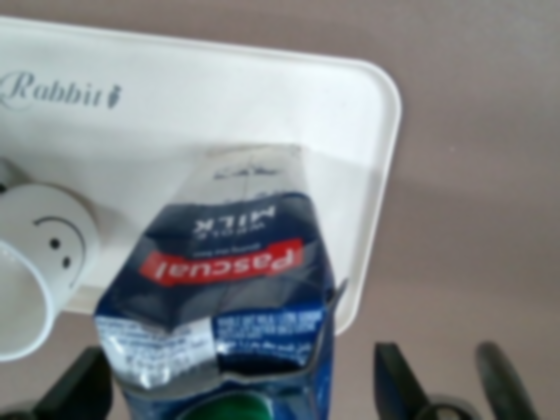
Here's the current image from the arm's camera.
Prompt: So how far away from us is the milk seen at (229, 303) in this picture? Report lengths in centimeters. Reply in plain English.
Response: Depth: 12.6 centimetres.

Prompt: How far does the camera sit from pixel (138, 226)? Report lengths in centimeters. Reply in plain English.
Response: Maybe 33.9 centimetres.

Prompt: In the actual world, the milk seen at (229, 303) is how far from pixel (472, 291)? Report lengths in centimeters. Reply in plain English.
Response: About 28.9 centimetres apart.

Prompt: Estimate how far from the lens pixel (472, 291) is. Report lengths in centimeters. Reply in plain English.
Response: 35.9 centimetres from the camera.

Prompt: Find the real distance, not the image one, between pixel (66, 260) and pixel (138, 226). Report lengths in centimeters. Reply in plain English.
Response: approx 6.3 centimetres

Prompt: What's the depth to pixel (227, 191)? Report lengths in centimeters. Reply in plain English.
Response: I'd say 21.8 centimetres.

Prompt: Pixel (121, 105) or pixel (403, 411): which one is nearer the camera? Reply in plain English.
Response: pixel (403, 411)

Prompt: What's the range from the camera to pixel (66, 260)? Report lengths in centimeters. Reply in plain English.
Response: About 28.8 centimetres from the camera.

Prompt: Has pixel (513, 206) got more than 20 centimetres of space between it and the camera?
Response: yes

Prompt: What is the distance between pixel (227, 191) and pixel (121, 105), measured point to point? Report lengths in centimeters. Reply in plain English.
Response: Approximately 13.6 centimetres.

